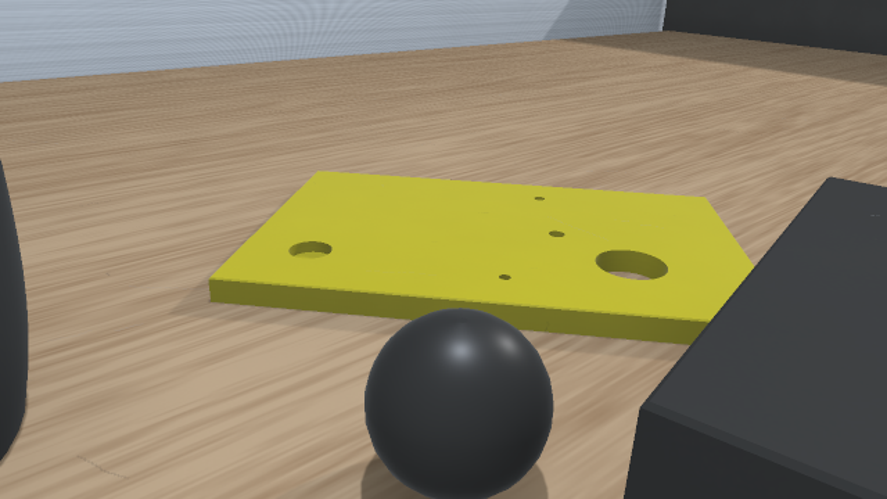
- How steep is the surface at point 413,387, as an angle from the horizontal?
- Roughly 50°.
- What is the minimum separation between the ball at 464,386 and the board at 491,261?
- Roughly 5 centimetres.
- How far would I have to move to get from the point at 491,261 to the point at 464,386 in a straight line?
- Roughly 11 centimetres.
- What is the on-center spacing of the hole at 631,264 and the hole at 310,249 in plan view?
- Roughly 11 centimetres.
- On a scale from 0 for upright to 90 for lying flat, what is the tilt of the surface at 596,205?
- Roughly 90°.
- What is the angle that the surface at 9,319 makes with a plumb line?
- Roughly 5°.
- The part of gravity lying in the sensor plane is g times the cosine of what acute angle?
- Roughly 24°.
